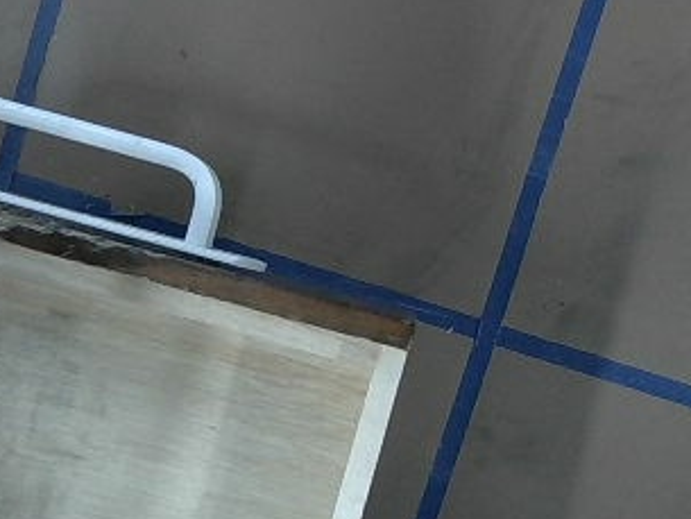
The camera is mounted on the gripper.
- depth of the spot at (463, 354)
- 19.7 inches.
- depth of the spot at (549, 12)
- 18.8 inches.
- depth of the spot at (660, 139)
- 18.8 inches.
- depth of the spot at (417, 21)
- 19.1 inches.
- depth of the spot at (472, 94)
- 19.2 inches.
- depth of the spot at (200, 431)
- 15.7 inches.
